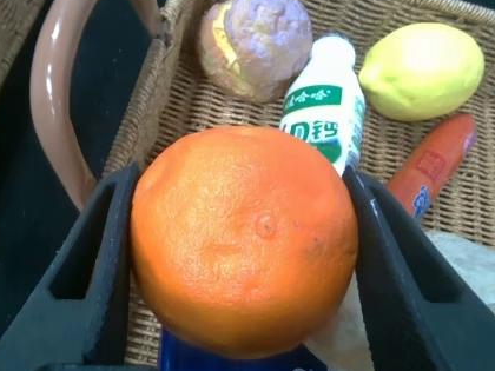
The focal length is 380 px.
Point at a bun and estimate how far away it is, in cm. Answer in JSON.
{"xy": [257, 35], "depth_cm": 23.8}
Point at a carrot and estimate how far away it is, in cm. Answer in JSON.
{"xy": [431, 165], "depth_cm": 25.4}
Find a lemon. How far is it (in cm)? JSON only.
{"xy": [422, 68], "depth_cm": 24.4}
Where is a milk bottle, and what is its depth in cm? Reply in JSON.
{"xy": [322, 100], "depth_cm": 23.0}
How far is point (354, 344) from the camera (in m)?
0.142
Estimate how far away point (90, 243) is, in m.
0.104
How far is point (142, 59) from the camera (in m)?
0.285
